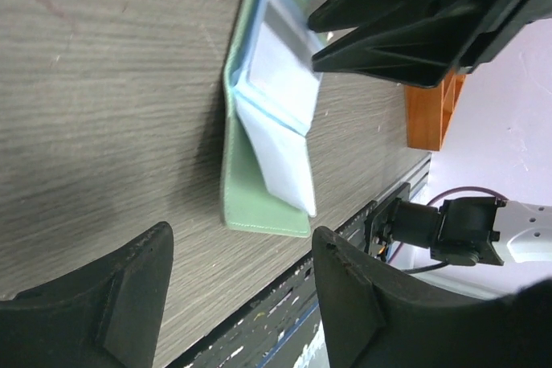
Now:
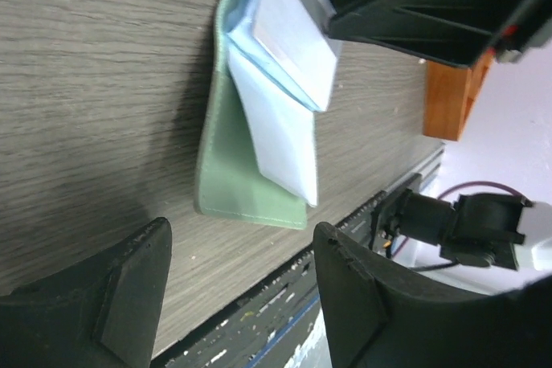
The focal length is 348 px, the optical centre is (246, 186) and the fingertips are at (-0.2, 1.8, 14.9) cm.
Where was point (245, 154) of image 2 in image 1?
[256, 178]
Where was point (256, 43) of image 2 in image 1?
[253, 87]
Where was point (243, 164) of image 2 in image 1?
[255, 186]
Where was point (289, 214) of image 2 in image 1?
[294, 224]
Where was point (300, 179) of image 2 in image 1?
[299, 195]
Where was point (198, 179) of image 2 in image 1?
[222, 200]
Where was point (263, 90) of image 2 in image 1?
[263, 125]
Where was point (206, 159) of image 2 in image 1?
[227, 184]
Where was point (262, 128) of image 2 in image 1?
[266, 157]
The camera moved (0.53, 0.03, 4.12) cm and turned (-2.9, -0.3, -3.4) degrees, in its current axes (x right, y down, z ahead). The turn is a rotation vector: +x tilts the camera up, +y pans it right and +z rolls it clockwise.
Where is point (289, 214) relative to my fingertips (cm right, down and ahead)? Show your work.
Same point in image 1: (294, 224)
Lens distortion: small
Corrected for the turn = (294, 224) rotated by (2.9, 0.3, 3.4) degrees = (294, 209)
Shift in x = 294 - 289 = 5 px, too small to triangulate
Depth ≈ 19.6 cm
Right of the camera = (x - centre x) × depth / focal length = (289 - 246) × 19.6 / 348 = 2.4 cm
Down from the camera = (y - centre y) × depth / focal length = (214 - 186) × 19.6 / 348 = 1.6 cm
From the fingertips = (right, down, depth) - fingertips = (2.4, 1.6, 19.6) - (-0.2, 1.8, 14.9) = (2.6, -0.2, 4.7) cm
Between the fingers? no
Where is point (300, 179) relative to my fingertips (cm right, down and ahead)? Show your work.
Same point in image 1: (299, 195)
Lens distortion: small
Corrected for the turn = (299, 195) rotated by (2.9, 0.3, 3.4) degrees = (301, 181)
Shift in y = 181 - 179 = 2 px, too small to triangulate
Depth ≈ 18.7 cm
Right of the camera = (x - centre x) × depth / focal length = (300 - 246) × 18.7 / 348 = 2.9 cm
Down from the camera = (y - centre y) × depth / focal length = (179 - 186) × 18.7 / 348 = -0.4 cm
From the fingertips = (right, down, depth) - fingertips = (2.9, -0.4, 18.7) - (-0.2, 1.8, 14.9) = (3.1, -2.2, 3.8) cm
Between the fingers? no
